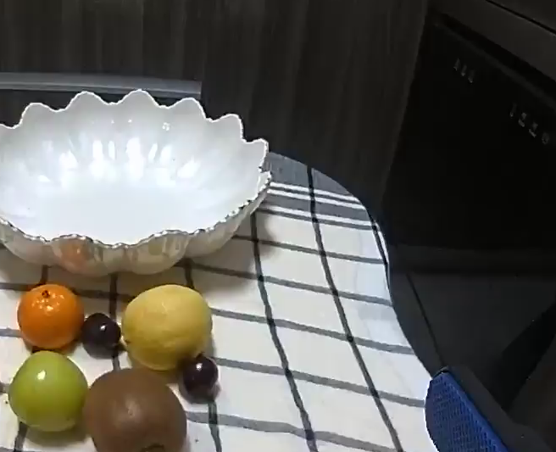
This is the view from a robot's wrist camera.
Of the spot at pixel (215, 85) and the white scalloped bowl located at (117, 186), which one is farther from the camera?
the spot at pixel (215, 85)

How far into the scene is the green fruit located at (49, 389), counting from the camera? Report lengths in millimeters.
263 millimeters

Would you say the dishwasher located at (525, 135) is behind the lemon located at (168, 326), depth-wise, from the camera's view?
yes

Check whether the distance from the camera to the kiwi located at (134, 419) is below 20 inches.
yes

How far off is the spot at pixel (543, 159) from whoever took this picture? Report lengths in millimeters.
548 millimeters

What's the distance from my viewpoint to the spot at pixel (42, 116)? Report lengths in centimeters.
51.5 centimeters

